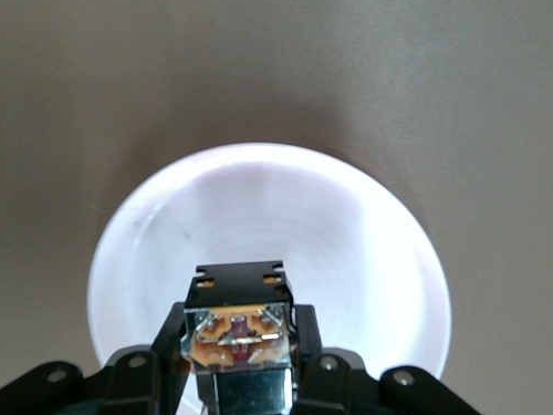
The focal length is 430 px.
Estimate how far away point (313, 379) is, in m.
0.110
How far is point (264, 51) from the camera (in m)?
0.210
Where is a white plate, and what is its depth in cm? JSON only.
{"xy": [246, 200], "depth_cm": 21.9}
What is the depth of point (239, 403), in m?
0.136
